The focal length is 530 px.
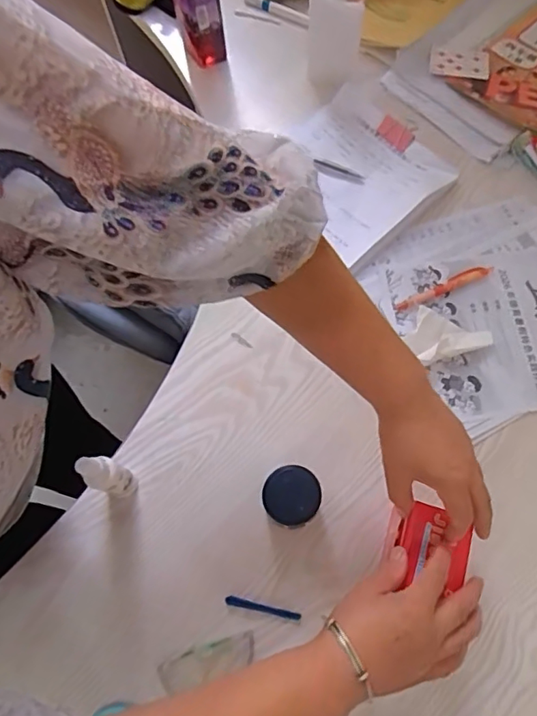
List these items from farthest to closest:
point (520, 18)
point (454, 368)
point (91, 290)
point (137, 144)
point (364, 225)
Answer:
1. point (520, 18)
2. point (364, 225)
3. point (454, 368)
4. point (91, 290)
5. point (137, 144)

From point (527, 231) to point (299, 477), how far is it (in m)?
0.45

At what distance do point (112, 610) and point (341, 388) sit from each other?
0.33 m

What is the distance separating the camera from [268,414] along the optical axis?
598mm

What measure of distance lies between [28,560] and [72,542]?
0.138 ft

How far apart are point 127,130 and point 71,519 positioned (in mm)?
415

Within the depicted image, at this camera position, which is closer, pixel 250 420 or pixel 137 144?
pixel 137 144

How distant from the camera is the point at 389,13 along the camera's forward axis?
0.82m

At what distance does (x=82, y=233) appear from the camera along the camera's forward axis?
27.5cm

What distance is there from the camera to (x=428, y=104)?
0.75 m

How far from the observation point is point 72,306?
1.981ft

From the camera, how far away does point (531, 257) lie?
65.4cm

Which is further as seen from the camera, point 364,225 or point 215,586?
point 364,225

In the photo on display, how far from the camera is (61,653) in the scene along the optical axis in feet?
1.69

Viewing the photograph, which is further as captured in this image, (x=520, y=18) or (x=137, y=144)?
(x=520, y=18)

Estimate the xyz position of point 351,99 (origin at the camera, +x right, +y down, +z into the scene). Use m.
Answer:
(0.117, -0.358, 0.729)

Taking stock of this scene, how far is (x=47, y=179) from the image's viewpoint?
26.3 centimetres

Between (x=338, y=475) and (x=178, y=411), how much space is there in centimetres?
19.1

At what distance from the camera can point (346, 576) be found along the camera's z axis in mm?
530

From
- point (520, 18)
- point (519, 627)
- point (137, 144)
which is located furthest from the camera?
point (520, 18)

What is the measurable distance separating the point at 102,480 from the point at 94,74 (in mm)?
344

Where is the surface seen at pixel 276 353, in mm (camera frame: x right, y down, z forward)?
(12, -5, 623)

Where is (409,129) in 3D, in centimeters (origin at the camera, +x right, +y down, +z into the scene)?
(19.7, -31.7, 71.8)
